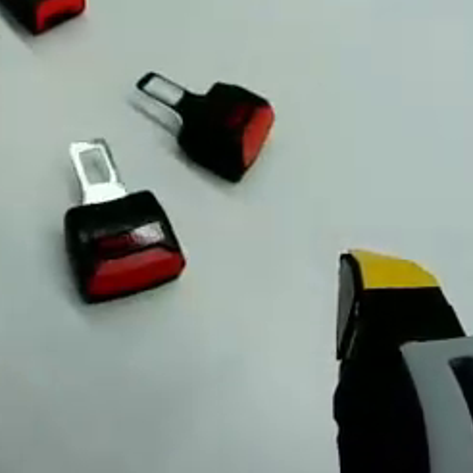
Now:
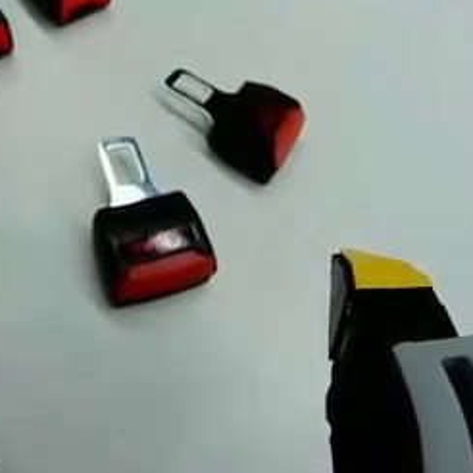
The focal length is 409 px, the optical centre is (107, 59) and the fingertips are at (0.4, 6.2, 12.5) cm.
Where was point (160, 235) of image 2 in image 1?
[132, 232]
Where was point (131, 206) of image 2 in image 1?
[101, 205]
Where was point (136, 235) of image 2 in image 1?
[106, 232]
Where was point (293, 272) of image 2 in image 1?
[266, 268]
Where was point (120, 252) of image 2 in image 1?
[90, 249]
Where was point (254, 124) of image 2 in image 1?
[222, 124]
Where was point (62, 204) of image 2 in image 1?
[37, 205]
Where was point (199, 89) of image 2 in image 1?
[169, 91]
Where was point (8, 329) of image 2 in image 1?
out of view
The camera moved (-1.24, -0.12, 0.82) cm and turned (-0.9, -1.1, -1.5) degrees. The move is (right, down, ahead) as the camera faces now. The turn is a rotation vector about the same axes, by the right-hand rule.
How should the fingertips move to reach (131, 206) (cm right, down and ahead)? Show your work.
In image 1: (101, 205)
Lens distortion: small
With the camera's turn undone = (101, 205) rotated by (0.9, 1.1, 1.5) degrees = (105, 198)
Parallax in x = 105 − 131 = -26 px
Pixels from centre = 105 − 107 = -2 px
Depth = (focal length × move right − pixels from centre × move ahead) / parallax = (409 × (-1.24) − (-2) × 0.82) / (-26) = (-507.16 − (-1.64)) / (-26) = -505.52 / (-26) = 19.4 cm
Right of the camera ≈ 1.2 cm
Down from the camera ≈ 7.3 cm
From the fingertips = (right, down, depth) − fingertips = (1.2, 7.3, 19.4) − (0.4, 6.2, 12.5) = (0.8, 1.1, 6.9) cm
Would the fingertips close on that exact spot? no
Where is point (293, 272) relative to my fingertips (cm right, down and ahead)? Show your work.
In image 1: (266, 268)
Lens distortion: too large to triangulate
Estimated depth ≈ 18.0 cm
Right of the camera ≈ 9.9 cm
Down from the camera ≈ 11.3 cm
From the fingertips = (right, down, depth) − fingertips = (9.9, 11.3, 18.0) − (0.4, 6.2, 12.5) = (9.5, 5.1, 5.5) cm
Would the fingertips close on that exact spot? no
